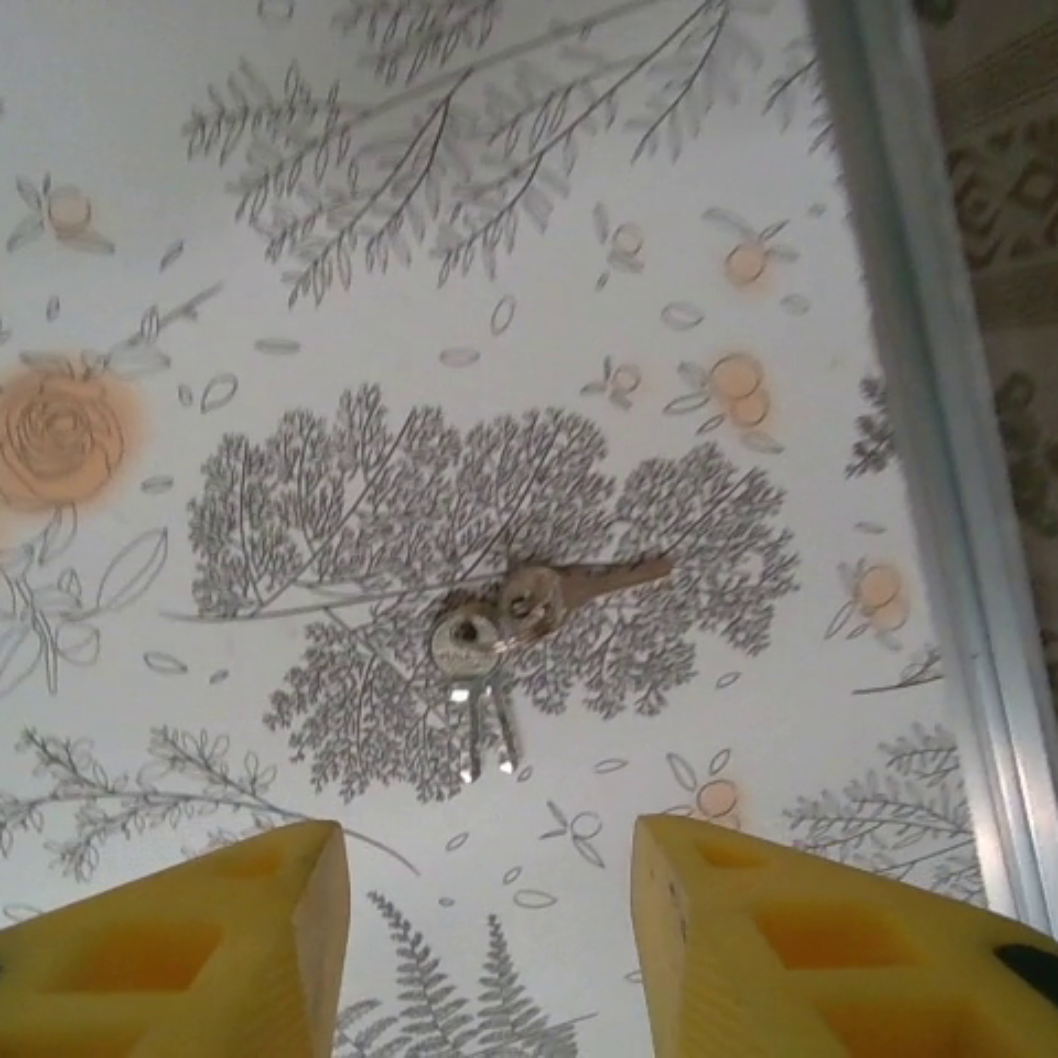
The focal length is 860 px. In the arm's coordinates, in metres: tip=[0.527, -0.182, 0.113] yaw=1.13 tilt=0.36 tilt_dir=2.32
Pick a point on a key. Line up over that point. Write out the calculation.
Key: pixel (541, 596)
Where the gripper would land: (426, 651)
Gap right in the image ~ 0.024 m
Gap up in the image ~ 0.012 m
Image right, in the arm's axes = (cos(yaw), sin(yaw)) = (cos(1.13), sin(1.13)) = (0.427, 0.904)
Image up, in the arm's axes = (-sin(yaw), cos(yaw)) = (-0.904, 0.427)
Move = gap right * image right + gap up * image up = 0.024 * (0.427, 0.904) + 0.012 * (-0.904, 0.427) = (-0.001, 0.027) m
New position = tip + move = (0.527, -0.182) + (-0.001, 0.027) = (0.526, -0.155) m
Distance to move = sqrt((-0.001)**2 + 0.027**2) = 0.027 m
Lined up before the move (within 0.02 m)? 0.027 >= 0.02, so no
